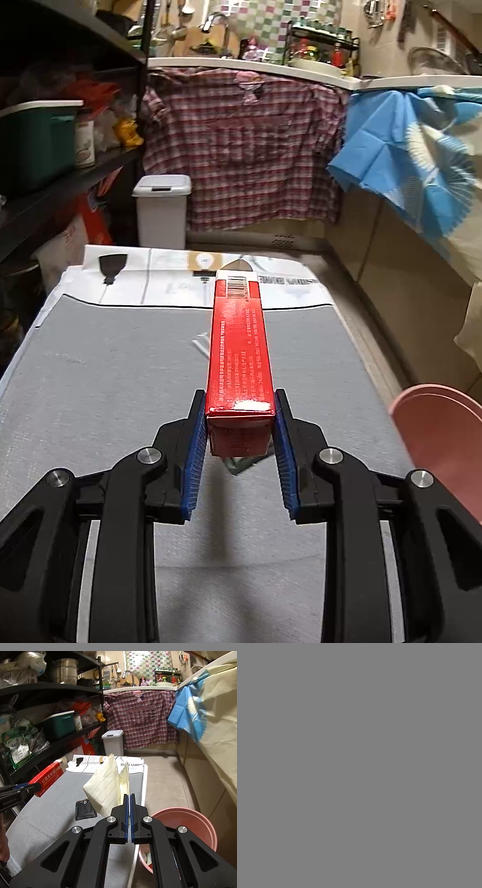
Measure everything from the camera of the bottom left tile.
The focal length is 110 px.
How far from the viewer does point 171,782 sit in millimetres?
854

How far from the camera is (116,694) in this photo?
3.320 ft

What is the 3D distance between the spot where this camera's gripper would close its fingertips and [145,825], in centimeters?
5.6

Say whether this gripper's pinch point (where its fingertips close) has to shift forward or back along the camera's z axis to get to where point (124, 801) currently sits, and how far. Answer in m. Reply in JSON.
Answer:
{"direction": "back", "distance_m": 0.021}

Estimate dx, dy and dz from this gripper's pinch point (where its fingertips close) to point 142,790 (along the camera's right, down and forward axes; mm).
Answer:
(69, 36, 249)

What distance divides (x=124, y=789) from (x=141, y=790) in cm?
24.7

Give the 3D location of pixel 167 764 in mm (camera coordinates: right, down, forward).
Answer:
(525, -55, 1107)

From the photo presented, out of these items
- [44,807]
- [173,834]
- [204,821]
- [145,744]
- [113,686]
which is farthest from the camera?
[113,686]

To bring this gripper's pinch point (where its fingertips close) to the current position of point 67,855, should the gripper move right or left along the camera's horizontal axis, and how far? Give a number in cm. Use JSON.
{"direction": "left", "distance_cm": 4.3}

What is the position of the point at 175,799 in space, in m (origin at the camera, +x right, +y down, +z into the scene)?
(0.400, 0.211, 0.701)

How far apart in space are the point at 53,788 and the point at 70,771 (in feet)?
0.490

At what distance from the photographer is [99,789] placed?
0.414 feet

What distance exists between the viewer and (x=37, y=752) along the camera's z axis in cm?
47.1

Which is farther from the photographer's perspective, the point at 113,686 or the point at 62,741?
the point at 113,686

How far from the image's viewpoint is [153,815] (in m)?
0.321

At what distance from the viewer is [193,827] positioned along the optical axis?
0.299 metres

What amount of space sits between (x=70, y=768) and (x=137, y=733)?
0.854m

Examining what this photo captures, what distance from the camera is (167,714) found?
37.50 inches

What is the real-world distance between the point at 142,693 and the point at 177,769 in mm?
867

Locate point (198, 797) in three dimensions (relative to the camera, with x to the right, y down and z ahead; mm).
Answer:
(466, 163, 524)

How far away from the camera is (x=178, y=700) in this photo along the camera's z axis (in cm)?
65.0

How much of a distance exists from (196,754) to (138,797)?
1.726ft

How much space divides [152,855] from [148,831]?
0.062 feet

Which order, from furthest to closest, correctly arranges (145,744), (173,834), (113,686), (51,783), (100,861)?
1. (113,686)
2. (145,744)
3. (51,783)
4. (173,834)
5. (100,861)

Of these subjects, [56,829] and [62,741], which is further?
[62,741]

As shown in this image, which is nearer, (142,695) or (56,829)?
(56,829)

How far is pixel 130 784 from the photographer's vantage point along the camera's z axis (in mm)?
406
